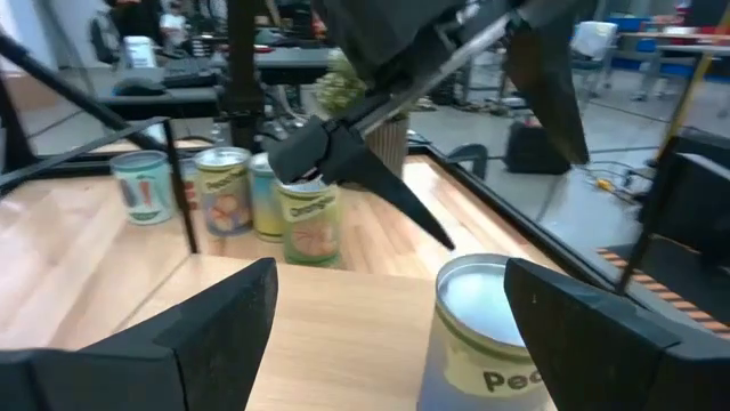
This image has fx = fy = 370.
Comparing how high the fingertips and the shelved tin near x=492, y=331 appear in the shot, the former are higher.
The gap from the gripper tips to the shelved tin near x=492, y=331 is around 72 millimeters.
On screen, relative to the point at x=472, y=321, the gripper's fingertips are higher.
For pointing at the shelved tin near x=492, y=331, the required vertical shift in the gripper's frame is down.
